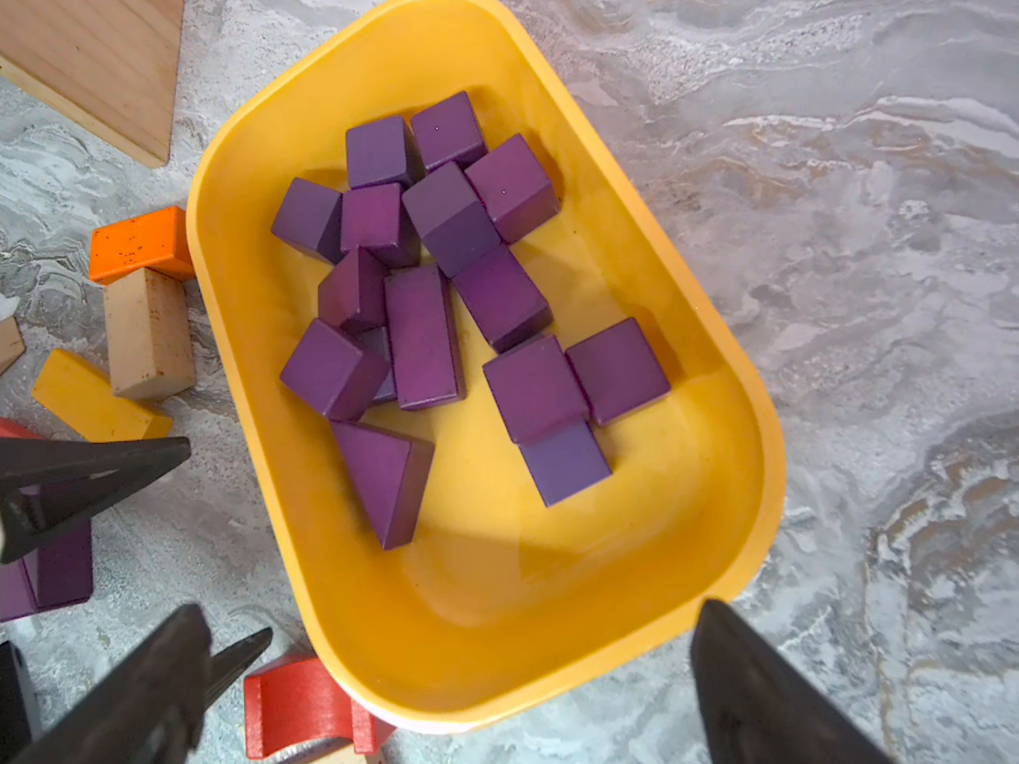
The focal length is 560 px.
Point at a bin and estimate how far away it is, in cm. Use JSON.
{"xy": [420, 332], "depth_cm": 25.0}
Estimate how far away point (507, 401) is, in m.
0.20
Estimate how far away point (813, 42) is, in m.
0.24
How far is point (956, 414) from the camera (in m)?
0.20
